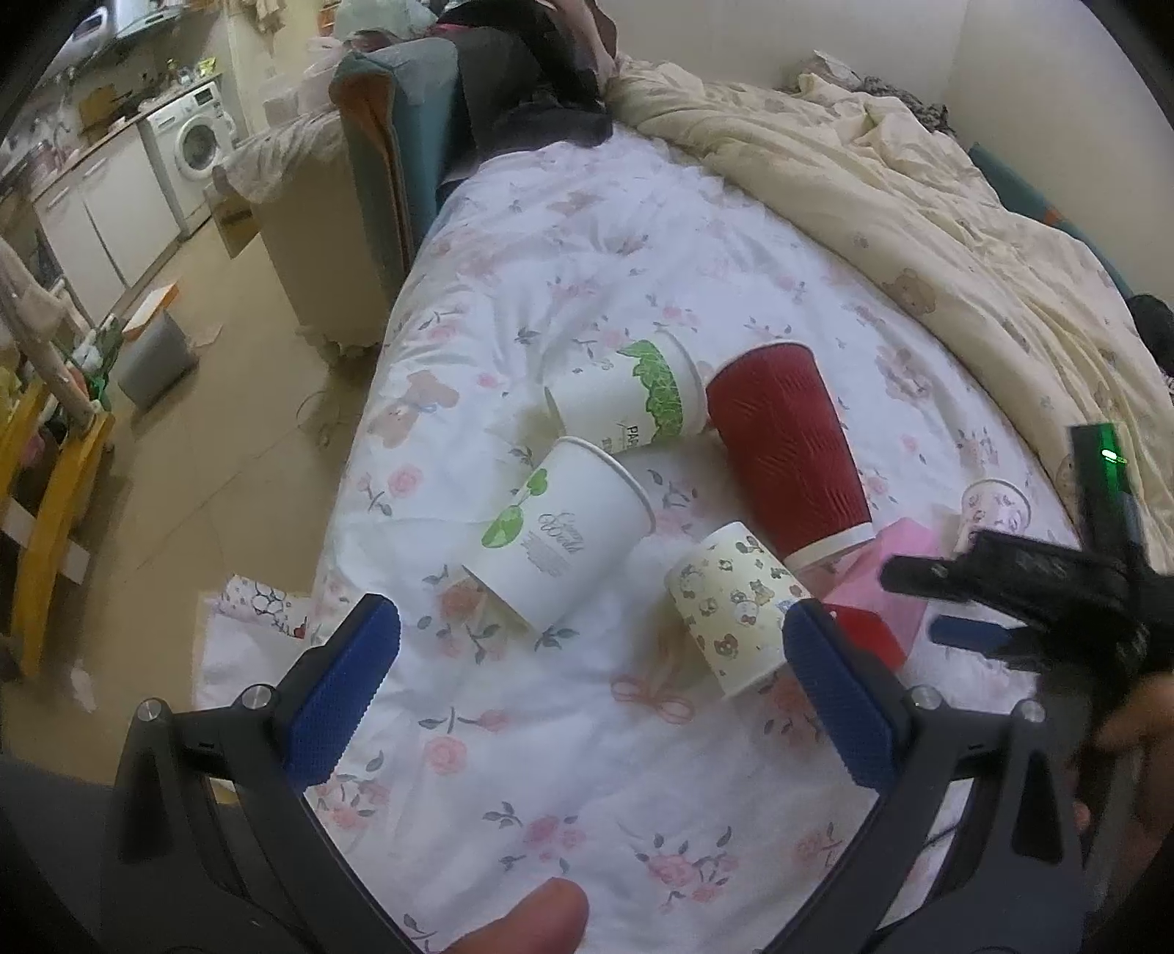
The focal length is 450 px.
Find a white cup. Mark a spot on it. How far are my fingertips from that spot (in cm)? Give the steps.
Where the fingertips would meet: pixel (589, 589), depth ~ 13.1 cm
White cup: pixel (566, 535), depth ~ 19.8 cm
Forward = object depth - fingertip depth = 19.8 - 13.1 = 6.7 cm
Right of the fingertips ~ -1.0 cm
Down from the fingertips ~ -0.7 cm
Distance = sqrt(forward**2 + right**2 + down**2) = sqrt(6.7**2 + (-1.0)**2 + (-0.7)**2) = 6.8 cm
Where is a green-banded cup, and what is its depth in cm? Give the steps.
Position in the image: (632, 403)
Edges: (560, 428), (699, 373)
Apparent size = sqrt((699 - 560)**2 + (428 - 373)**2) = 149 px
True size ~ 8.5 cm
Depth = focal length * true size / apparent size = 450 * 8.5 / 149 = 25.7 cm
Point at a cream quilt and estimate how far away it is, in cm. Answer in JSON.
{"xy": [917, 205], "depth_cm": 51.4}
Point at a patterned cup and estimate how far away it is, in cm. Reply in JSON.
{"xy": [734, 609], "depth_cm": 18.8}
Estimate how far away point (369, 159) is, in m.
0.321
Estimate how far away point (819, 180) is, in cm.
44.5
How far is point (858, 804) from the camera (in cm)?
17.5
